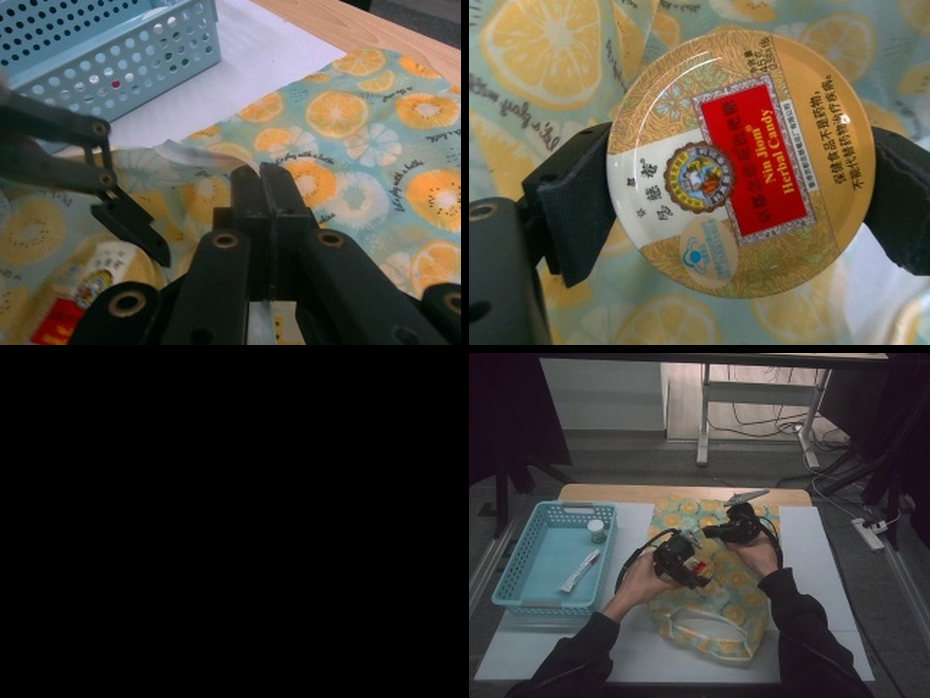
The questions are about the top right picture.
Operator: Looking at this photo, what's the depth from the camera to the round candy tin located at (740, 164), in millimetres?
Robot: Around 74 mm.
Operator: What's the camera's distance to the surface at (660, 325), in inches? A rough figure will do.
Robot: Looks like 6 in.
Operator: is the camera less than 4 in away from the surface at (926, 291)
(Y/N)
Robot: N
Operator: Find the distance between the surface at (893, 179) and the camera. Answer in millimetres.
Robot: I'd say 72 mm.
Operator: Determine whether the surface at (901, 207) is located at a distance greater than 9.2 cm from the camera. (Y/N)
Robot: N
